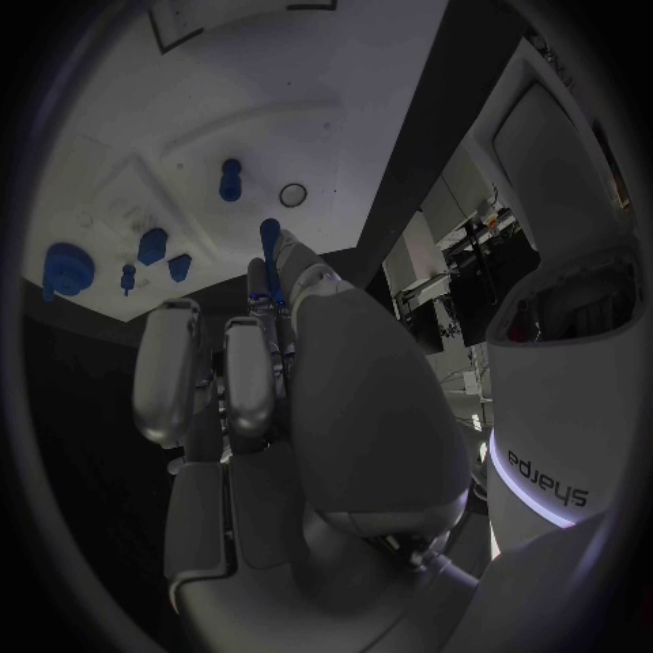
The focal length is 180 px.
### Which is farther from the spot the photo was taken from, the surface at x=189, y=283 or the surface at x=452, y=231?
surface at x=452, y=231

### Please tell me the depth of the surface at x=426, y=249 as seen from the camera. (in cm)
139.1

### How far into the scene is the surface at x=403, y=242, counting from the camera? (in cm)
134.5

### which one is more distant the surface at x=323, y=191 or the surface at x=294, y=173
surface at x=323, y=191

